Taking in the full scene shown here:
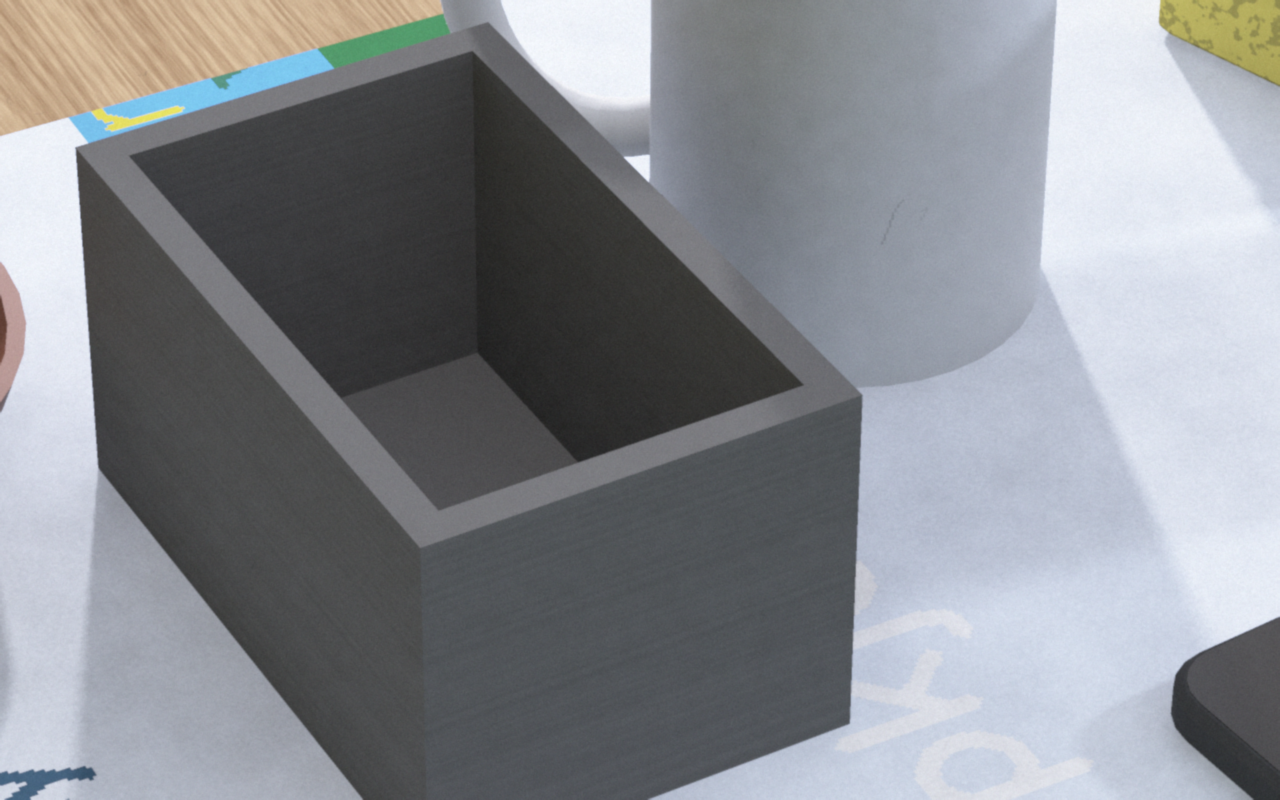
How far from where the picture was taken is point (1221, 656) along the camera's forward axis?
31.56 inches

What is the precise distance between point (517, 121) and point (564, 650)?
0.344 feet

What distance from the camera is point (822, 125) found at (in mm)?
839

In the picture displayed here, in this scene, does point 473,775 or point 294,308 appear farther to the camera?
point 294,308

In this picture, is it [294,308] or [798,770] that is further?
[294,308]

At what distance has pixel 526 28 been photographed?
37.62 inches

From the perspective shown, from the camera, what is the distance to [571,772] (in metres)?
0.775

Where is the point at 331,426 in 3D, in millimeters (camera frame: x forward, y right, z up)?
(757, -44, -4)

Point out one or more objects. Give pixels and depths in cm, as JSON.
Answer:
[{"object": "bin", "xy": [476, 382], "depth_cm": 86.5}]

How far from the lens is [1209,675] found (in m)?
0.798

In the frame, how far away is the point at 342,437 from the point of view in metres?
0.755

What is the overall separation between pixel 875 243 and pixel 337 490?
0.131 metres

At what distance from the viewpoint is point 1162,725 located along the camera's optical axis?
0.801 metres

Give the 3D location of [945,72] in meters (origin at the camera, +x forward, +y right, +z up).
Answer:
(0.835, 0.048, 0.052)

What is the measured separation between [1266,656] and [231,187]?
6.94 inches

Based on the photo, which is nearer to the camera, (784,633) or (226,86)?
(784,633)

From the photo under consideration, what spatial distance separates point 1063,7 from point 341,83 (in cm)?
18.4

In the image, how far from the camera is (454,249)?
85.6 centimetres
